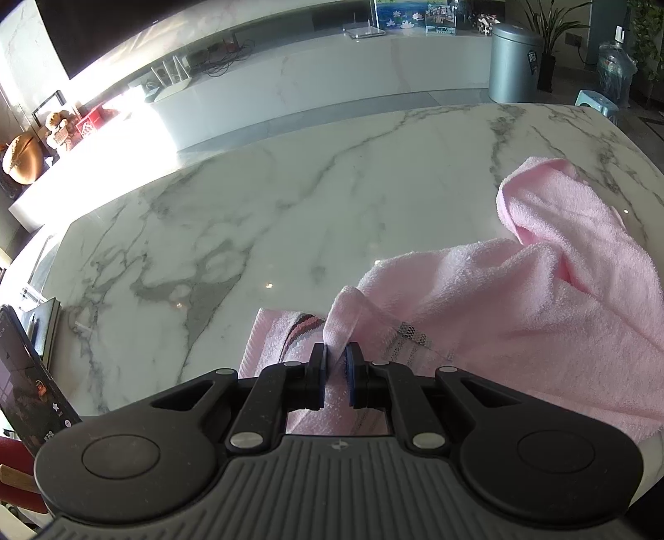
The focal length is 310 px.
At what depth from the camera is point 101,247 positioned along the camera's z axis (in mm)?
394

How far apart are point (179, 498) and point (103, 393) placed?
0.33 m

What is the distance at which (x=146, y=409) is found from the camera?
63mm

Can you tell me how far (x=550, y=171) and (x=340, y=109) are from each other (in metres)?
1.25

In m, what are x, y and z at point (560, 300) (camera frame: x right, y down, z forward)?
(0.163, 0.018, 0.184)

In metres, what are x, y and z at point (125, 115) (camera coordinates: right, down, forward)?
(-1.129, -0.855, 1.192)

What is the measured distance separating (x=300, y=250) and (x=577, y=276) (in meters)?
0.26

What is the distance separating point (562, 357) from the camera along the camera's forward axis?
0.18 m

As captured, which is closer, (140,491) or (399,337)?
(140,491)

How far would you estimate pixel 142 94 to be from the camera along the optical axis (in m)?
1.21

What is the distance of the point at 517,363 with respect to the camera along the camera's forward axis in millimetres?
182

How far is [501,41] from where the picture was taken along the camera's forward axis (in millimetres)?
922

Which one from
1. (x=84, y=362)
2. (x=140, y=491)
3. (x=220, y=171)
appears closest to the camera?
(x=140, y=491)

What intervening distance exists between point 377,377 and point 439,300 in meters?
0.10

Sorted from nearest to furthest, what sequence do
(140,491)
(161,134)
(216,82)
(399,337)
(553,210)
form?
1. (140,491)
2. (399,337)
3. (553,210)
4. (216,82)
5. (161,134)

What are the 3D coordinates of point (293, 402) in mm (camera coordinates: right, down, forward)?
(-15, 42, 96)

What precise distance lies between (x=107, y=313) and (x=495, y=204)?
48.8 cm

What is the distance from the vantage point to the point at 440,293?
0.607ft

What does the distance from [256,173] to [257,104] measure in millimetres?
1122

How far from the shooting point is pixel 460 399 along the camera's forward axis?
0.245 feet

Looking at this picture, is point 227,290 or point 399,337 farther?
point 227,290

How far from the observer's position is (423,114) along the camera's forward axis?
16.99 inches

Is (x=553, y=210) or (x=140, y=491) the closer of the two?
(x=140, y=491)
